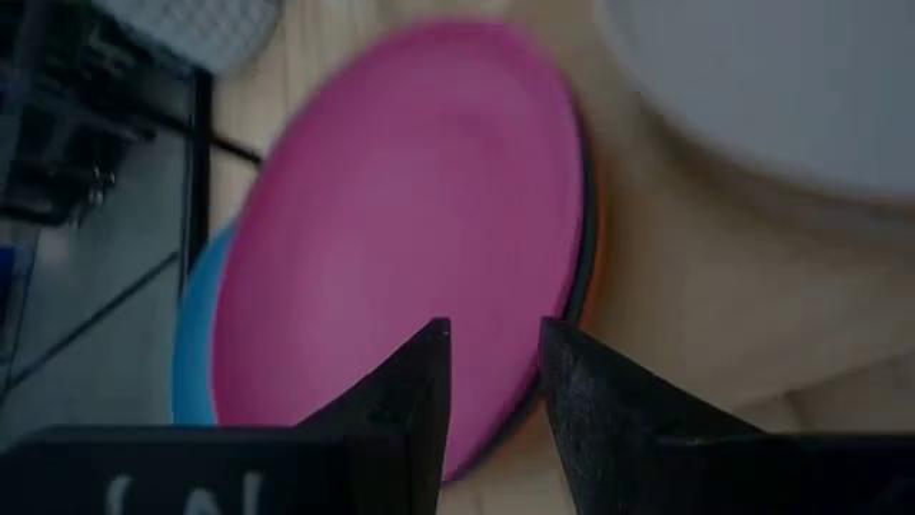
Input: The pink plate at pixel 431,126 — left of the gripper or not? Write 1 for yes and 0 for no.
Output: 1
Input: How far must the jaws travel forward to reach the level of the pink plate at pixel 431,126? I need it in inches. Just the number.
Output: 4.8
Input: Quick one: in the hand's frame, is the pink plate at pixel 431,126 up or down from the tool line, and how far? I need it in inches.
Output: 1.6 up
